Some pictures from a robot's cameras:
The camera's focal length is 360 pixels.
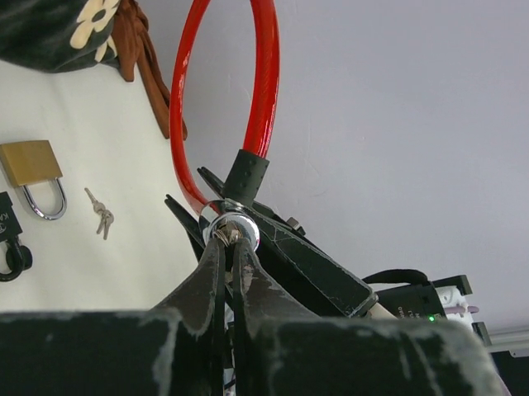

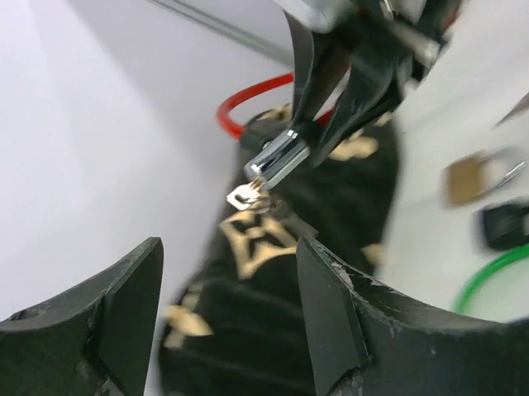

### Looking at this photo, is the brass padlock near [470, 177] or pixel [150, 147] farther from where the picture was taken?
Pixel [150, 147] is deeper.

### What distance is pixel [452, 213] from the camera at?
That's 20.9 inches.

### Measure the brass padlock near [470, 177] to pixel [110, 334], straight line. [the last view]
roughly 20.9 inches

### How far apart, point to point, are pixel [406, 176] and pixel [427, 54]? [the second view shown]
I get 20.2 inches.

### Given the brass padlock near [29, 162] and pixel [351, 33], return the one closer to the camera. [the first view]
the brass padlock near [29, 162]

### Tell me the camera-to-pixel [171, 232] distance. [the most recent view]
It's 29.2 inches away.

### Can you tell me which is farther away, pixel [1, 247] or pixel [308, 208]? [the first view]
Pixel [308, 208] sits farther back.

